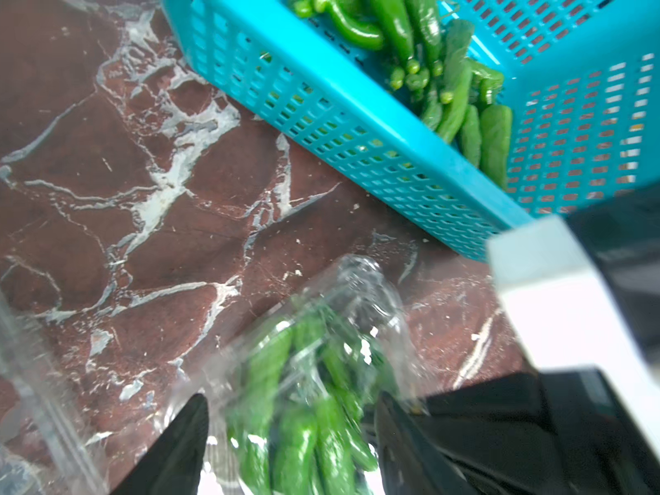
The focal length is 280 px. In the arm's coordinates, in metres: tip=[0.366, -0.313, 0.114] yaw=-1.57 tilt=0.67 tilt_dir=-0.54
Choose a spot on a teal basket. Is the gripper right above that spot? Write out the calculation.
Teal basket: pixel (589, 59)
Spot straight below the gripper: (236, 341)
Gap right in the picture ≈ 0.280 m
Gap up in the picture ≈ 0.211 m
Picture right, in the arm's axes = (cos(yaw), sin(yaw)) = (cos(-1.57), sin(-1.57)) = (0.001, -1.000)
Picture up, in the arm's axes = (-sin(yaw), cos(yaw)) = (1.000, 0.001)
Move = gap right × picture right + gap up × picture up = 0.280 × (0.001, -1.000) + 0.211 × (1.000, 0.001) = (0.211, -0.280) m
New position = tip + move = (0.366, -0.313) + (0.211, -0.280) = (0.577, -0.593) m
Length of the move = √(0.211² + (-0.280)²) = 0.351 m
Lined up (within 0.02 m)? 0.351 ≥ 0.02, so no
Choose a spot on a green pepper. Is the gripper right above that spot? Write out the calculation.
Green pepper: pixel (399, 35)
Spot straight below the gripper: (236, 341)
Gap right in the picture ≈ 0.100 m
Gap up in the picture ≈ 0.196 m
Picture right, in the arm's axes = (cos(yaw), sin(yaw)) = (cos(-1.57), sin(-1.57)) = (0.001, -1.000)
Picture up, in the arm's axes = (-sin(yaw), cos(yaw)) = (1.000, 0.001)
Move = gap right × picture right + gap up × picture up = 0.100 × (0.001, -1.000) + 0.196 × (1.000, 0.001) = (0.196, -0.100) m
New position = tip + move = (0.366, -0.313) + (0.196, -0.100) = (0.562, -0.413) m
Length of the move = √(0.196² + (-0.100)²) = 0.220 m
Lined up (within 0.02 m)? 0.220 ≥ 0.02, so no
